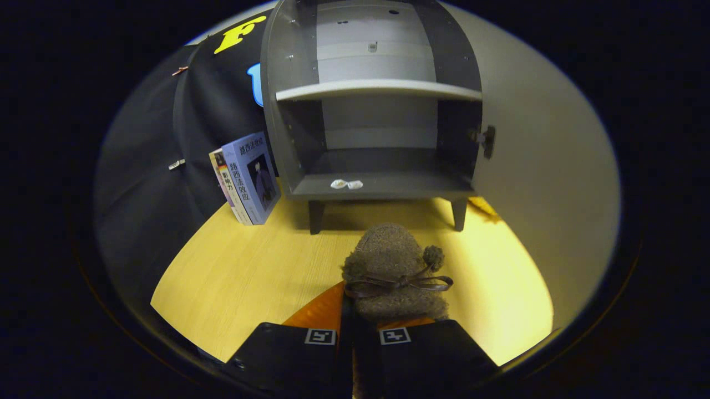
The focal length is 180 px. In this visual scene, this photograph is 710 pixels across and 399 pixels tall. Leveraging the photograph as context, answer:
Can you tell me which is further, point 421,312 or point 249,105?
point 249,105

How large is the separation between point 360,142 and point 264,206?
0.370 meters

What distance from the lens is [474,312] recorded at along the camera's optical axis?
18.8 centimetres

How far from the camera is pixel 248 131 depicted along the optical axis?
57.0cm

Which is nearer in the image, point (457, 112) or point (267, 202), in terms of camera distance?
point (457, 112)

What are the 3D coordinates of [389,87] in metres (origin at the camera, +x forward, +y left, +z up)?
(0.217, -0.045, 0.207)

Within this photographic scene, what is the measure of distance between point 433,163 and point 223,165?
20.32 inches

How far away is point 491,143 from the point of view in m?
0.205

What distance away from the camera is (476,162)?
0.868 ft

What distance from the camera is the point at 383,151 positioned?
19.94 inches

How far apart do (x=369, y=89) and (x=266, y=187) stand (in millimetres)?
414

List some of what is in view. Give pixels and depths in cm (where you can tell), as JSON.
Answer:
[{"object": "square black-and-white marker", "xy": [320, 337], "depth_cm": 5.9}, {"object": "small pompom", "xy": [434, 257]}, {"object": "wooden floor", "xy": [238, 277], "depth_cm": 29.2}, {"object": "grey shoe cabinet", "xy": [376, 111], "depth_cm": 47.9}, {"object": "dark hinge", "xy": [487, 140], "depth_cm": 21.3}, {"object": "dark brown ribbon bow", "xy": [399, 284]}]

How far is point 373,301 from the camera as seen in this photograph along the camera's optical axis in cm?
10.1

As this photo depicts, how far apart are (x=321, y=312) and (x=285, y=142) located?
306mm

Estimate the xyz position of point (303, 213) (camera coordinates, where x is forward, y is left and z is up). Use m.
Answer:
(0.478, 0.151, -0.020)

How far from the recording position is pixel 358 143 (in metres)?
0.552

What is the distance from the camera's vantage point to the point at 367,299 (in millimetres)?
103
